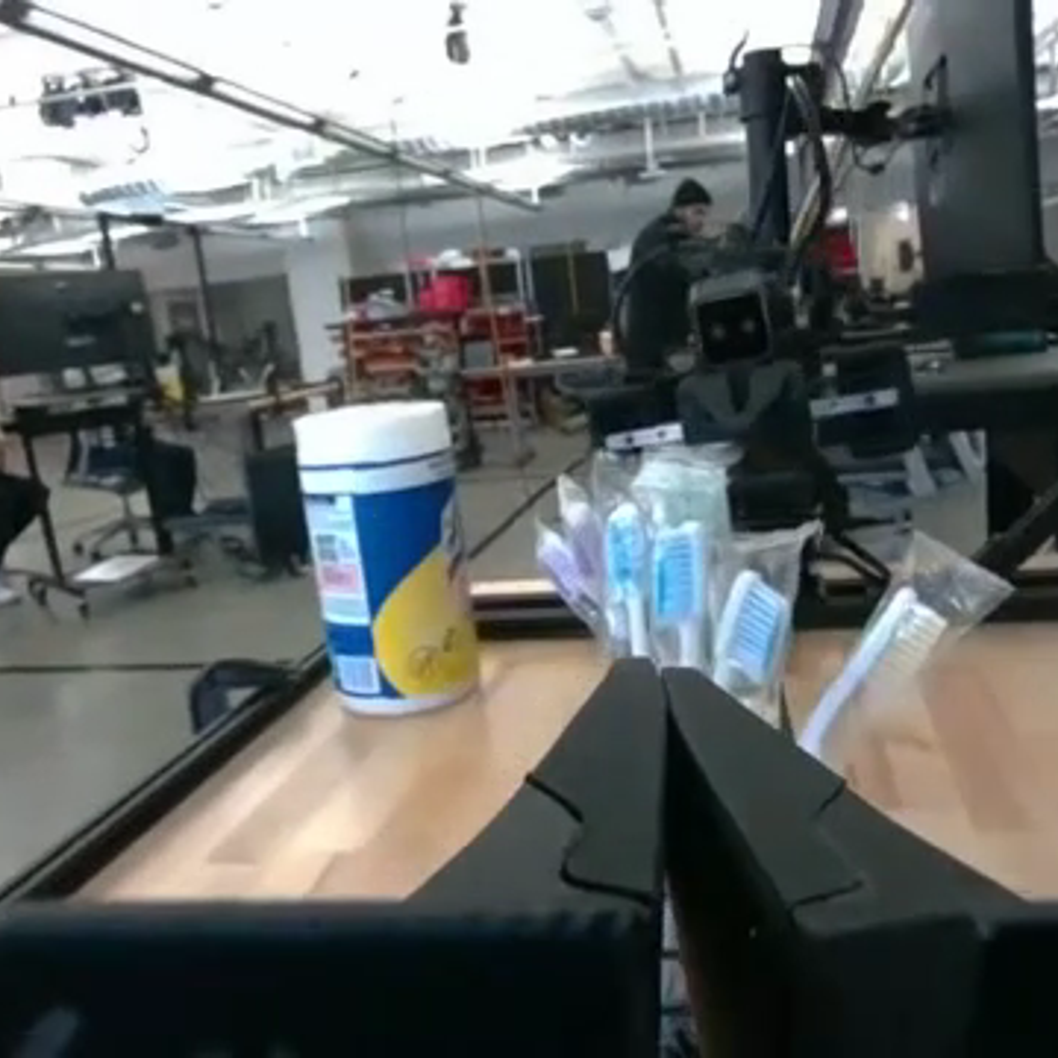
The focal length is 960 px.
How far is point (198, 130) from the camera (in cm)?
482.7
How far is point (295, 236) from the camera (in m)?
5.041
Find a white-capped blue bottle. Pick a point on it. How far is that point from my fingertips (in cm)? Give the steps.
Where the fingertips would meet: pixel (658, 705), depth ≈ 11.0 cm
White-capped blue bottle: pixel (374, 445), depth ≈ 53.1 cm
Forward = object depth − fingertip depth = 53.1 − 11.0 = 42.1 cm
Right of the fingertips ≈ -11.9 cm
Down from the fingertips ≈ -7.1 cm
Distance = √(forward² + right² + down²) = √(42.1² + (-11.9)² + (-7.1)²) = 44.3 cm
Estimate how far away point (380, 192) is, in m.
4.999
